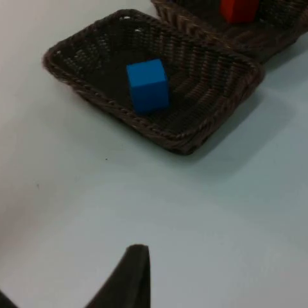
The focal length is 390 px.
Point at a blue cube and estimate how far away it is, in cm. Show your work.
Position in the image: (148, 85)
Edges: (143, 61), (153, 111)
Size in pixels = √((153 - 143)² + (111 - 61)²) = 51 px
True size ≈ 7.0 cm
Depth = focal length × true size / size in pixels = 390 × 7.0 / 51 = 53.5 cm
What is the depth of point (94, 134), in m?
0.558
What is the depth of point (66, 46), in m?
0.600
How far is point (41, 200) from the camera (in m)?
0.487
